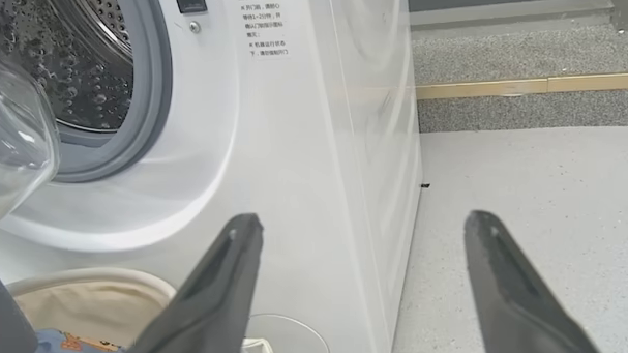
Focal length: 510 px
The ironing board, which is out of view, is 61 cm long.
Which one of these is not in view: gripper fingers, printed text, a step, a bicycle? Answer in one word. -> Bicycle
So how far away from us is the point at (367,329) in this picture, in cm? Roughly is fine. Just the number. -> 55
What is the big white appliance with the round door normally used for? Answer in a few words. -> Washing clothes
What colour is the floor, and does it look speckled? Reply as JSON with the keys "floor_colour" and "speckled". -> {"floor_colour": "white", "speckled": true}
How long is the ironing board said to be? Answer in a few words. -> 61 cm
